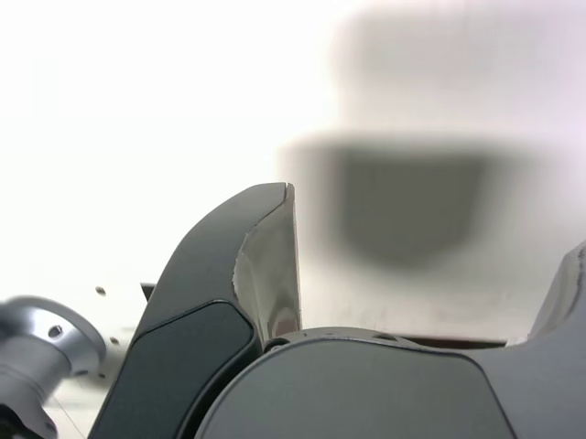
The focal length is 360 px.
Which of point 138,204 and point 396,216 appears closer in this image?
point 396,216

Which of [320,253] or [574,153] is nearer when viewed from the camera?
[574,153]

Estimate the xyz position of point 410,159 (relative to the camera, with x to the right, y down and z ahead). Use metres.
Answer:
(0.069, -0.035, 0.204)

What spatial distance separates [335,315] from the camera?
0.281 meters

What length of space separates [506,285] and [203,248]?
23.2cm

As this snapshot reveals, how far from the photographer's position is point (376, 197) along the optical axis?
8.67 inches

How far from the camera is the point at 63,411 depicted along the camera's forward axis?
43.7cm

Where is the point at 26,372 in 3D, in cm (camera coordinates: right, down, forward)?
(-21.8, 12.6, 29.2)

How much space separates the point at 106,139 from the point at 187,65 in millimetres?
75

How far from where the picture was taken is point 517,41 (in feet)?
0.545

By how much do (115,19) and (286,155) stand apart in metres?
0.114

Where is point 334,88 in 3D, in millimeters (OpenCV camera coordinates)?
(24, -70, 189)

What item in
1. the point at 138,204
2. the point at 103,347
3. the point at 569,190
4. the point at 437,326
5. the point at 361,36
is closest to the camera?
the point at 361,36

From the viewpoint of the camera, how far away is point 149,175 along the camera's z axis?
23.5 cm

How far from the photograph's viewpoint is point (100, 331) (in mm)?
335

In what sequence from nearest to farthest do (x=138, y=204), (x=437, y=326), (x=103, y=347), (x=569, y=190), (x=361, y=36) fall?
1. (x=361, y=36)
2. (x=569, y=190)
3. (x=138, y=204)
4. (x=437, y=326)
5. (x=103, y=347)

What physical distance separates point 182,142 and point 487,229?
196 millimetres

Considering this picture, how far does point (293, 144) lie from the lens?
20.9cm

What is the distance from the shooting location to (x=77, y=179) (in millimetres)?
245

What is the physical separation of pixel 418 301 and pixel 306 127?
0.499 feet

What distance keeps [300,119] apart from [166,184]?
10.1 cm

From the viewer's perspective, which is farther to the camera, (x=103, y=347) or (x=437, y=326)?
(x=103, y=347)

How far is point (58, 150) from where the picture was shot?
234 mm
